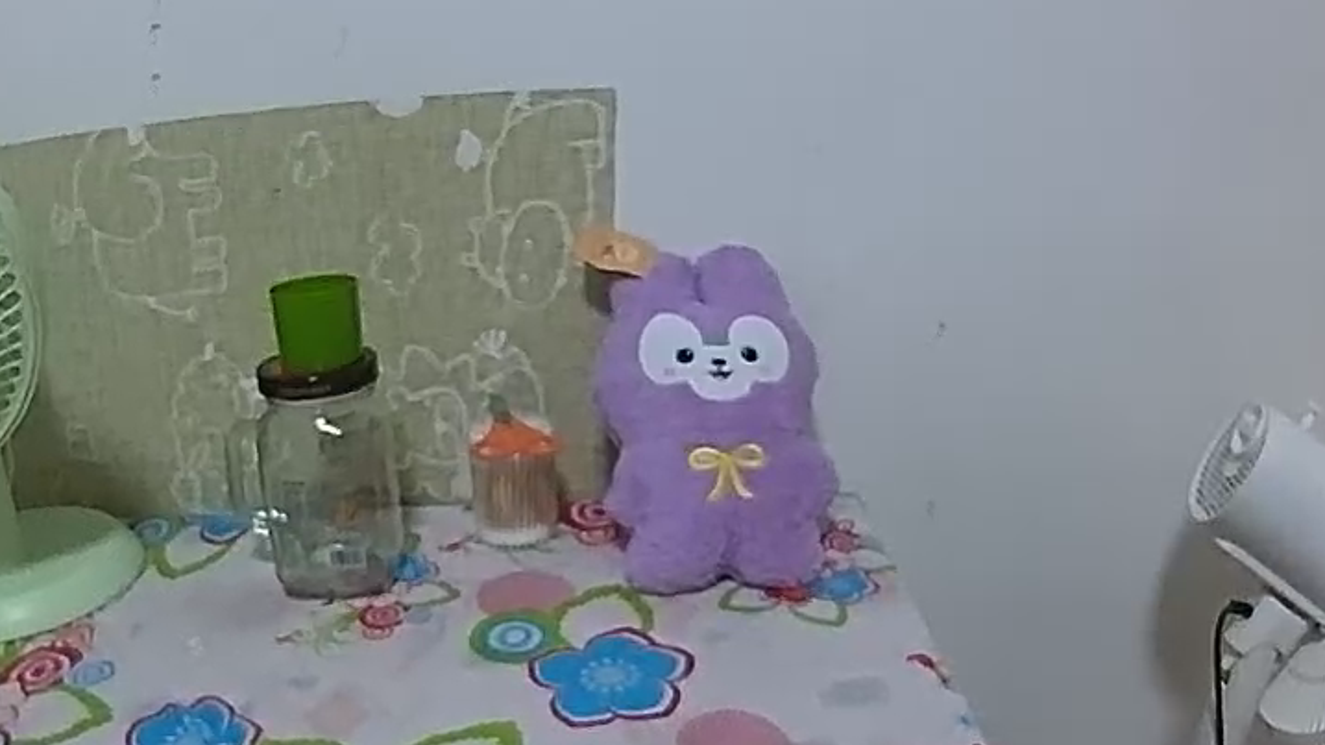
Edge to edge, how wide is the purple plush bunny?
12 cm
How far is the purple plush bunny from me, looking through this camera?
68 cm
